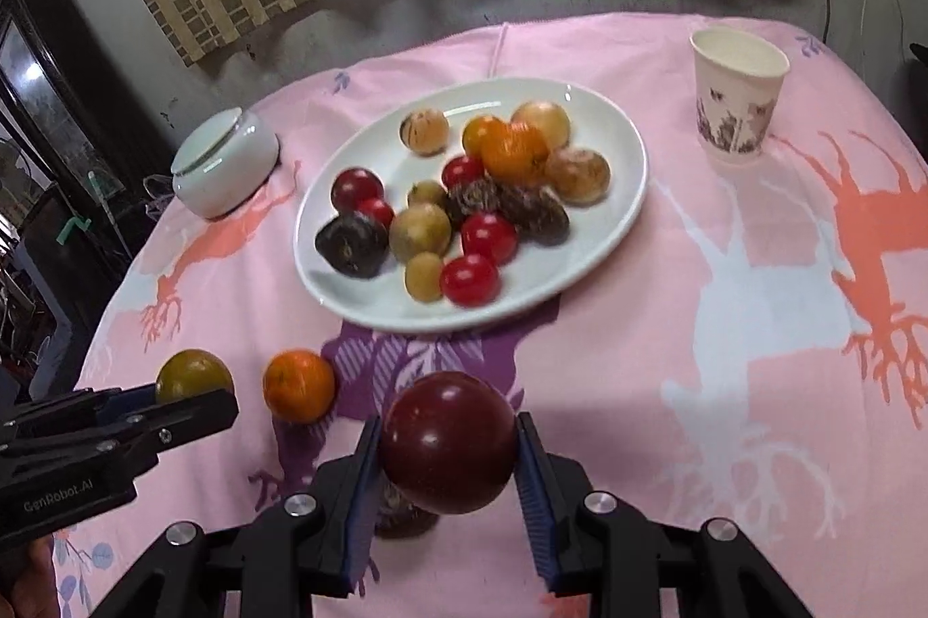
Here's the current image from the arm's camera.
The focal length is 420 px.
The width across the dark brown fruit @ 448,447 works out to 36 mm.
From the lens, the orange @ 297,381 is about 223 mm away.
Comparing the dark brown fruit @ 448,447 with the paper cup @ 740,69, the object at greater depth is the paper cup.
